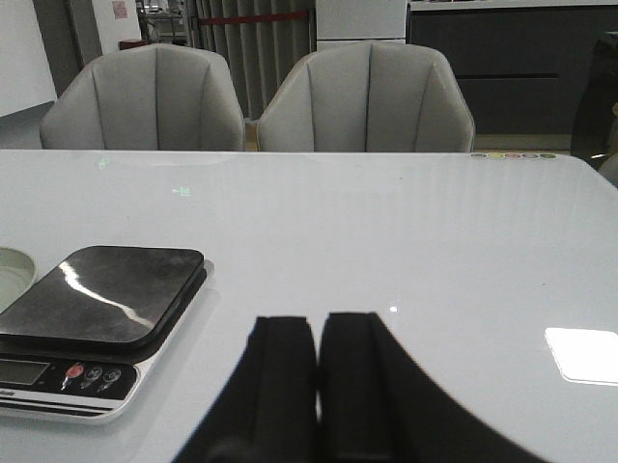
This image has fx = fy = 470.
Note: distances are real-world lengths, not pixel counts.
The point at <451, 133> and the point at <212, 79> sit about 0.57 m from each other.
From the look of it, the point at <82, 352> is 0.36 m from the camera.
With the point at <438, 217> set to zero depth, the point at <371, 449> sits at -0.54 m.
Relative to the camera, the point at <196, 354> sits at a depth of 0.39 m.
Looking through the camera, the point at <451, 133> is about 1.01 m away.
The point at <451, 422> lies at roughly 0.07 m from the camera.
